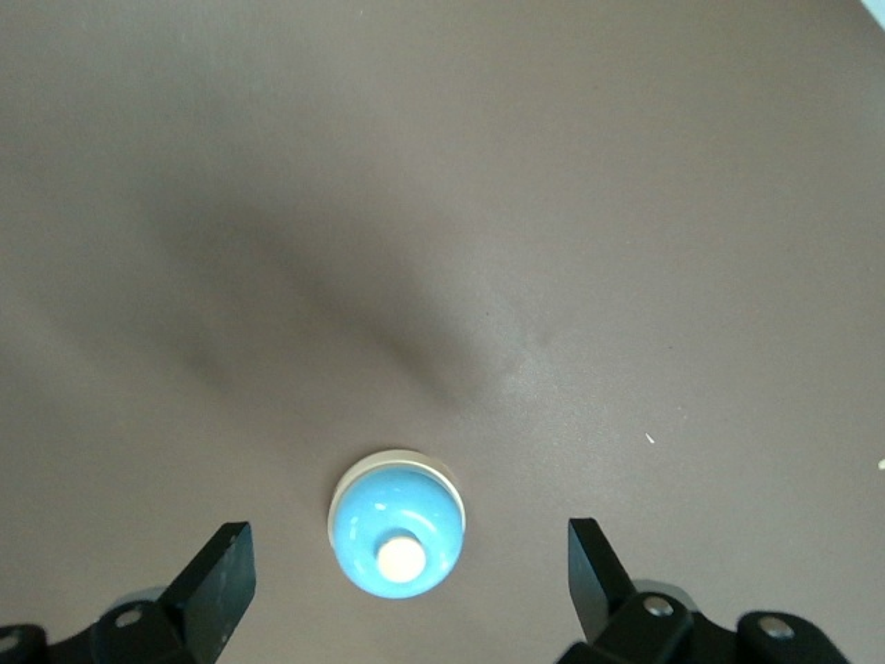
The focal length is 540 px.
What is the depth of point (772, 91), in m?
0.252
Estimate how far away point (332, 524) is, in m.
0.235
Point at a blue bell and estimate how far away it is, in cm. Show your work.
Pixel: (397, 523)
Edges: (396, 450), (396, 598)
Size in the image = 598 − 450 = 148 px
Real size ≈ 6.3 cm
Depth = focal length × real size ÷ size in the image = 540 × 6.3 ÷ 148 = 23.0 cm
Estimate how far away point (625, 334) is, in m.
0.259
